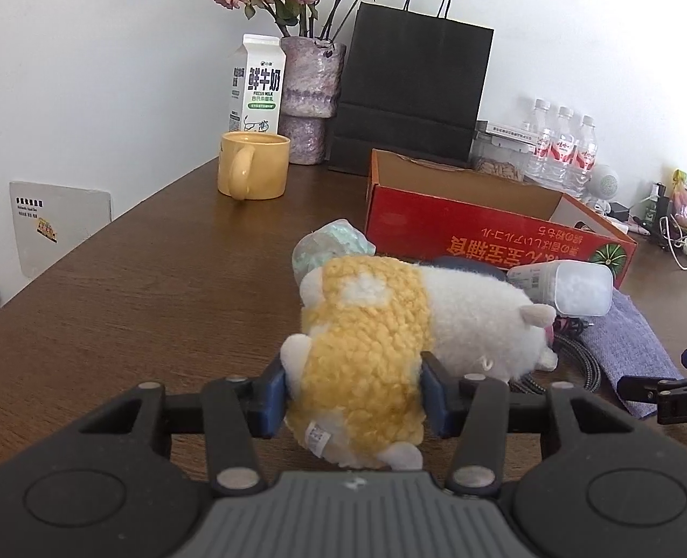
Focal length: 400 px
The real-world distance between the open red cardboard box at (478, 225) and the yellow mug at (252, 164) is approximately 285 mm.
Comparing the yellow mug at (252, 164) with the green wad at (330, 244), the nearer to the camera is the green wad.
The surface at (250, 329) and the green wad at (330, 244) are 83 mm apart.
For the surface at (459, 340) versus the open red cardboard box at (478, 225), the deeper object is the open red cardboard box at (478, 225).
When the surface at (364, 166) and the surface at (664, 368) are compared by camera distance, the farther is the surface at (364, 166).
The scene depth at the surface at (381, 455) is 118 mm.
The front-to-back separation from the surface at (418, 185) back to the surface at (132, 161) is 255 mm.
The surface at (418, 185) and the surface at (132, 161) sit about 696 mm from each other.
